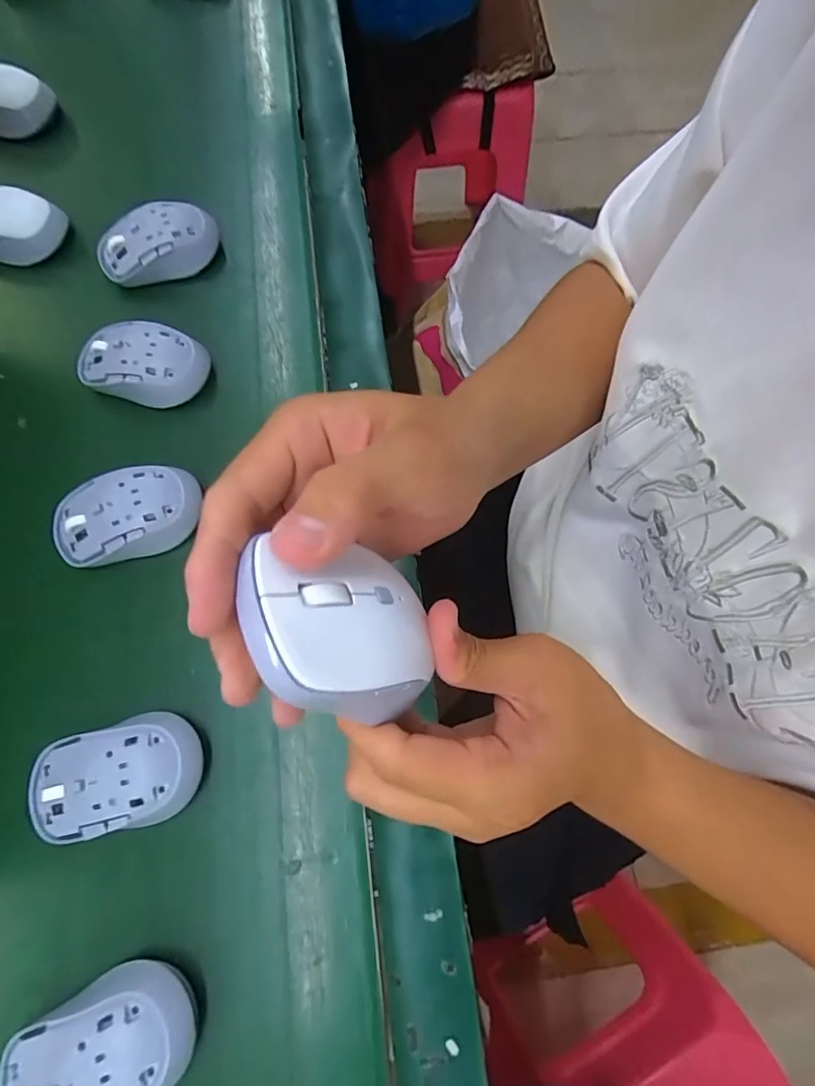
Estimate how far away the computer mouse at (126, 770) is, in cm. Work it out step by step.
Endpoints: (27, 799), (204, 756)
True size ≈ 10.9 cm
Size in the image = √((204 - 27)² + (799 - 756)²) = 182 px
Focal length ≈ 500 px
Distance = focal length · true size / size in the image = 500 · 10.9 / 182 = 29.9 cm
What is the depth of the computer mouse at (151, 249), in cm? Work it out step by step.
Endpoints: (96, 252), (219, 234)
True size ≈ 10.5 cm
Size in the image = √((219 - 96)² + (252 - 234)²) = 124 px
Distance = focal length · true size / size in the image = 500 · 10.5 / 124 = 42.3 cm
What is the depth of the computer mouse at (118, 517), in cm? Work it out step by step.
Endpoints: (52, 529), (202, 499)
True size ≈ 10.6 cm
Size in the image = √((202 - 52)² + (529 - 499)²) = 153 px
Distance = focal length · true size / size in the image = 500 · 10.6 / 153 = 34.6 cm
